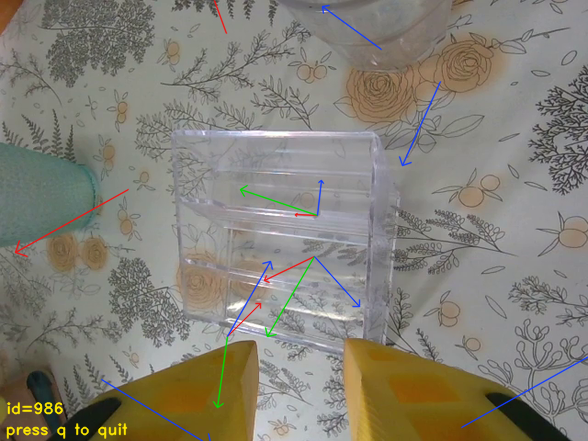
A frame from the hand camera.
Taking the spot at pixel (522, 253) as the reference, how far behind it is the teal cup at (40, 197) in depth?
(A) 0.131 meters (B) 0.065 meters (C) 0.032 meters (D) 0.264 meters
(B) 0.065 meters
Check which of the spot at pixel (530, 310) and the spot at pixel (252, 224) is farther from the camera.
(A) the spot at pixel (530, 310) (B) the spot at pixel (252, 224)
(B) the spot at pixel (252, 224)
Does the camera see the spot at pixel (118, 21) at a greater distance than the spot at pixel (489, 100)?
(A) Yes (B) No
(A) Yes
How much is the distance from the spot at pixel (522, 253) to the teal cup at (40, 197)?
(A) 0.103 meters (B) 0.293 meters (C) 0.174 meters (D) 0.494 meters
(B) 0.293 meters
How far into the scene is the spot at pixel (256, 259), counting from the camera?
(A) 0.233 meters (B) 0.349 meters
(A) 0.233 meters
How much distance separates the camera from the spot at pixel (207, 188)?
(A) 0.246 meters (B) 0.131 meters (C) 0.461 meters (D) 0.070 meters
(A) 0.246 meters
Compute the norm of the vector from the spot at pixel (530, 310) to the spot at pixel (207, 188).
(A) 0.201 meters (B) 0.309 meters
(A) 0.201 meters
